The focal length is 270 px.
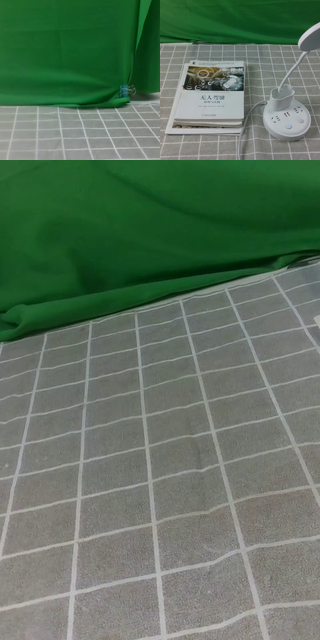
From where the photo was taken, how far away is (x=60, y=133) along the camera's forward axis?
556 millimetres

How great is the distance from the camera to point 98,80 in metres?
0.678

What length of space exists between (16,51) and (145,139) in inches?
13.58

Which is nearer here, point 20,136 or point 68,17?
point 20,136

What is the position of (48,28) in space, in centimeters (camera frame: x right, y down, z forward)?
(-7.1, -11.4, 62.2)

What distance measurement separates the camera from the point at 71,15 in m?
0.615

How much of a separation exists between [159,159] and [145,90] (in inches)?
10.93

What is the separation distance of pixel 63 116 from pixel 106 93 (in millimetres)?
132

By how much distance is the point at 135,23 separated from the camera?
63.5 cm

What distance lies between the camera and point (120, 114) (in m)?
0.656

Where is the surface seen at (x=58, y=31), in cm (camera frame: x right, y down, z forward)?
(-4.7, -10.9, 62.6)

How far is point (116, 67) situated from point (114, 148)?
0.226 metres

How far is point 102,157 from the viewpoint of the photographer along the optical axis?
1.574 feet

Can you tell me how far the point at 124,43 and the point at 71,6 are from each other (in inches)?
5.83

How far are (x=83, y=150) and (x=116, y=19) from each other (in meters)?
0.307

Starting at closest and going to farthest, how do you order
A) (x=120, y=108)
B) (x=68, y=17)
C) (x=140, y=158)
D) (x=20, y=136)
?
(x=140, y=158)
(x=20, y=136)
(x=68, y=17)
(x=120, y=108)

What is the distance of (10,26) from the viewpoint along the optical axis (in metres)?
0.612

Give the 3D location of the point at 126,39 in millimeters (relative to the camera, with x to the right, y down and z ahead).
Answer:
(110, -95, 644)

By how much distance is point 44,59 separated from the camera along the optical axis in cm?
64.7

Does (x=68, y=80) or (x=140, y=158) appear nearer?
(x=140, y=158)

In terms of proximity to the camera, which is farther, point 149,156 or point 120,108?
point 120,108

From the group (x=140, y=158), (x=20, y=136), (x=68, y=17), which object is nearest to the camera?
(x=140, y=158)

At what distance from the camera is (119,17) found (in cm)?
62.5
